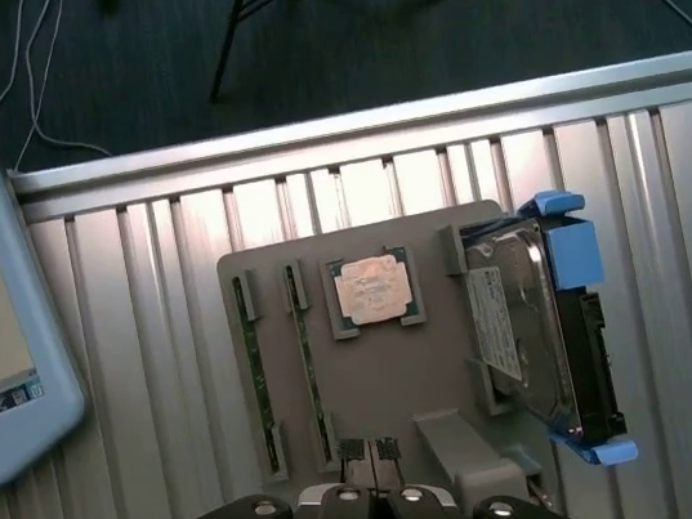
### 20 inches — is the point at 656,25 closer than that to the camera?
No.

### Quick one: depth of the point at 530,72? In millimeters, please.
1222 millimeters.

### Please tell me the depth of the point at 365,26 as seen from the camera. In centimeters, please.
122.3 centimeters.

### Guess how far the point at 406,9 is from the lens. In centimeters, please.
122.8 centimeters.

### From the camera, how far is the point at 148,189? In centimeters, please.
37.2 centimeters.

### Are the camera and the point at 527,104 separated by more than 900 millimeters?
No.

